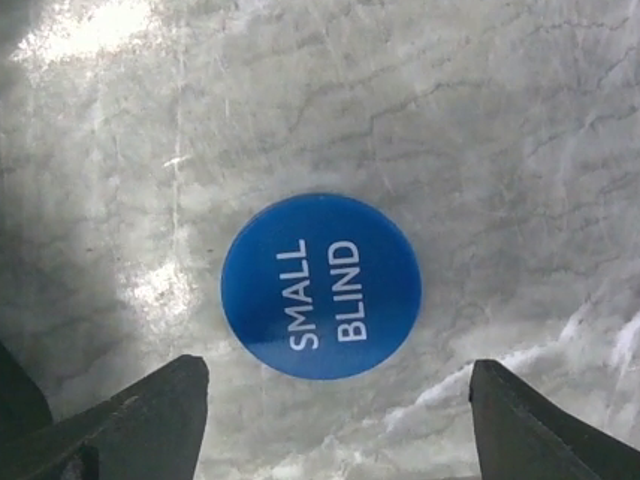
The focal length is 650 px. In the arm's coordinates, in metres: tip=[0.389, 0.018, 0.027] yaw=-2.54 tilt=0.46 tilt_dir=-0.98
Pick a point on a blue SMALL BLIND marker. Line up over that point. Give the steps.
Blue SMALL BLIND marker: pixel (320, 287)
Going straight down, the gripper lands at: (337, 338)
Error right in the picture ≈ -0.003 m
Error up in the picture ≈ 0.014 m
Picture right, in the arm's axes = (cos(yaw), sin(yaw)) = (cos(-2.54), sin(-2.54)) = (-0.824, -0.566)
Picture up, in the arm's axes = (-sin(yaw), cos(yaw)) = (0.566, -0.824)
Move = error right · picture right + error up · picture up = -0.003 · (-0.824, -0.566) + 0.014 · (0.566, -0.824) = (0.010, -0.010) m
New position = tip + move = (0.389, 0.018) + (0.010, -0.010) = (0.399, 0.008) m
Distance to move = √(0.010² + (-0.010)²) = 0.014 m
Already lined up (within 0.02 m)? 0.014 < 0.02, so yes
